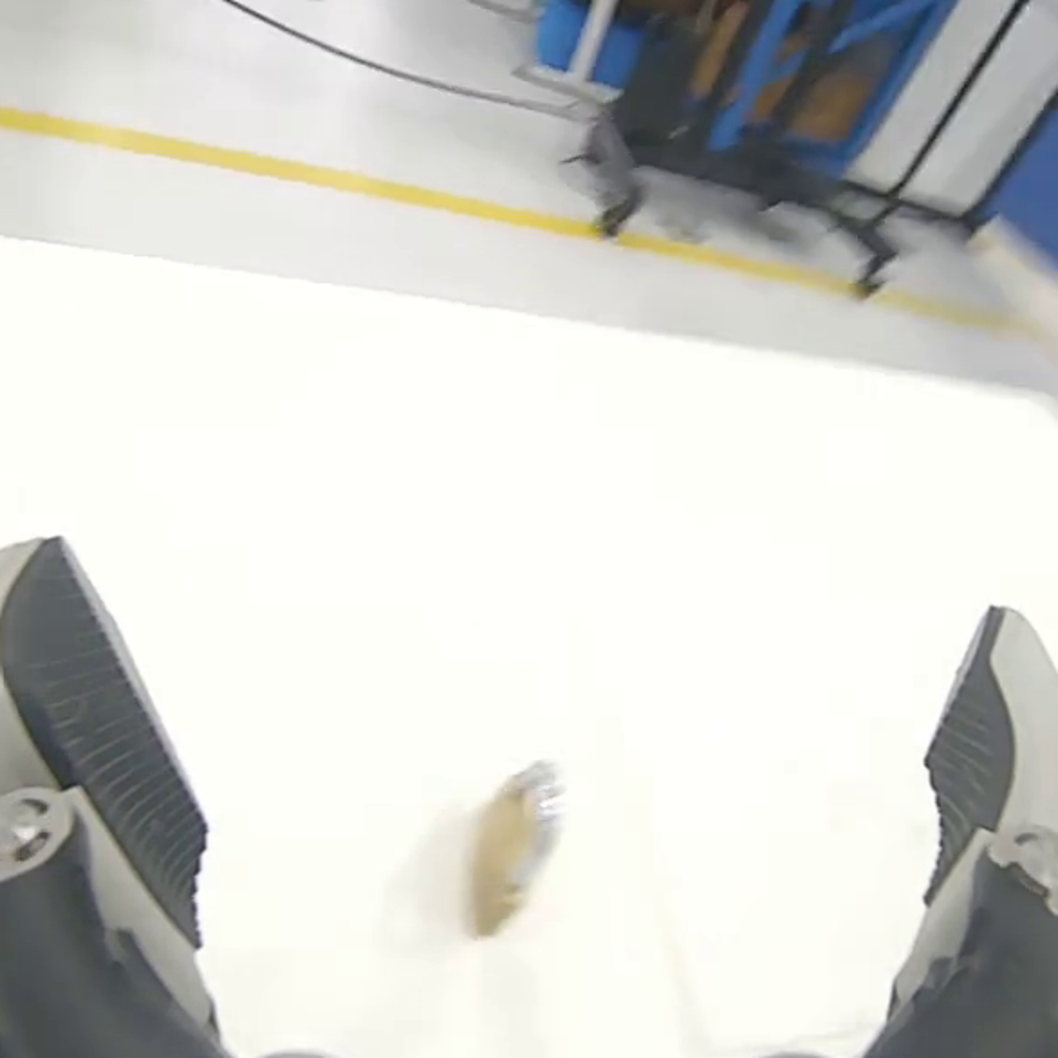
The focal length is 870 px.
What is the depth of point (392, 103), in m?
2.41
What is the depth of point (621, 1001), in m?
0.29
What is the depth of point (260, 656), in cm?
32.3
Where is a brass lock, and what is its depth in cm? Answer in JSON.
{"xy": [510, 847], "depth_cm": 27.9}
